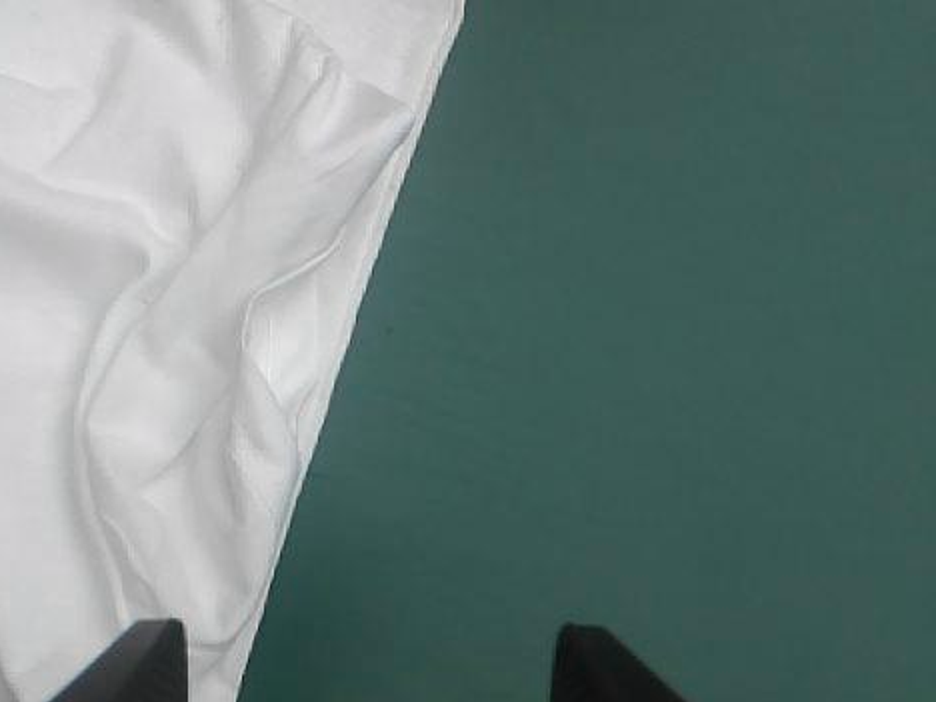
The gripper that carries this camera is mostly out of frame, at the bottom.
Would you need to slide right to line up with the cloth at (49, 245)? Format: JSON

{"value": false}

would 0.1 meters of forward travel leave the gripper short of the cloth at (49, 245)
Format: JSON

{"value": true}

